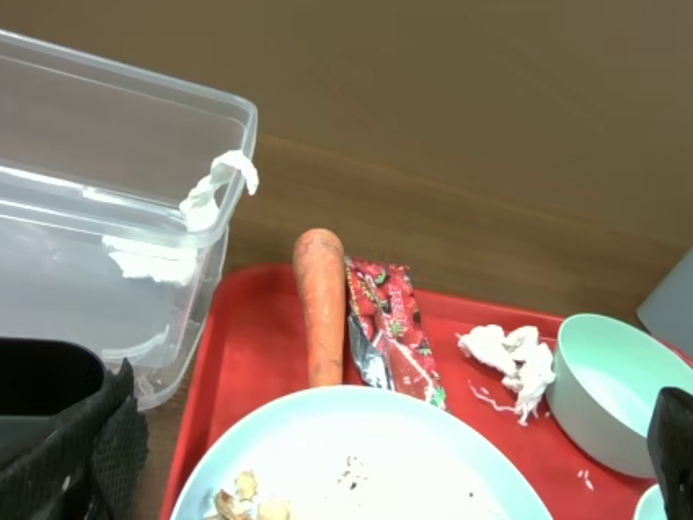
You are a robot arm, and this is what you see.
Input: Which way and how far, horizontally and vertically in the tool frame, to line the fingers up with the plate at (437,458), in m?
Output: The in-plane displacement from the gripper axis to the plate at (437,458) amounts to 0.022 m right and 0.170 m down.
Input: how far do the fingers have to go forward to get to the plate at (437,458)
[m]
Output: Along the gripper's pointing direction, the plate at (437,458) lies ahead of the fingertips by 0.134 m.
